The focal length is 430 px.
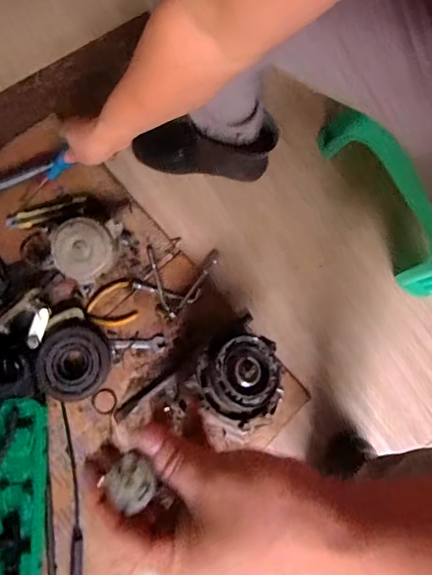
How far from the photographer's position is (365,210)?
80.9 cm

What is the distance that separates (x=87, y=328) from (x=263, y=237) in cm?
34.4

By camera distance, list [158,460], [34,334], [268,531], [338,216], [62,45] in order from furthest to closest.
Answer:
1. [62,45]
2. [338,216]
3. [34,334]
4. [158,460]
5. [268,531]

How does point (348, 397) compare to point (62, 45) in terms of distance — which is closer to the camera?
point (348, 397)

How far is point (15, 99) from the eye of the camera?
78.5 centimetres

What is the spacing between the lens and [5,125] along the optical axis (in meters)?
0.80

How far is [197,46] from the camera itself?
13.56 inches

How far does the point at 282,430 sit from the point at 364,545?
1.717 feet

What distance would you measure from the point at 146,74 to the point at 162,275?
1.341ft

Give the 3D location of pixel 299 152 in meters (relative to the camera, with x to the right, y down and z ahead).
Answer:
(0.164, -0.268, 0.811)

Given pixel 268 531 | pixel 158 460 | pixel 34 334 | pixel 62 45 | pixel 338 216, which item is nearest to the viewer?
pixel 268 531

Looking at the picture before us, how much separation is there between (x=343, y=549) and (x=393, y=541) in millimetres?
27

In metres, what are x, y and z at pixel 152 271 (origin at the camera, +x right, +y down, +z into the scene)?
(-0.110, -0.033, 0.759)

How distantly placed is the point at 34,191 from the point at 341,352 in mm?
606

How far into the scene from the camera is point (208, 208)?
79.4cm

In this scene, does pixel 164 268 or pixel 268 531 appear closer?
pixel 268 531

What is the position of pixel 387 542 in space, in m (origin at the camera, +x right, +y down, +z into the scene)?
(0.086, 0.123, 0.243)

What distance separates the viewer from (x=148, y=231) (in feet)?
2.53

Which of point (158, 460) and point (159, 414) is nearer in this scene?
point (158, 460)

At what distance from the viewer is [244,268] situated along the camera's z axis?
0.78 m

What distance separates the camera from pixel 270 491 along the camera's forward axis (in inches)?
9.72

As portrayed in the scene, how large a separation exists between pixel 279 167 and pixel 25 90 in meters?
0.52

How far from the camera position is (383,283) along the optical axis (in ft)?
2.55
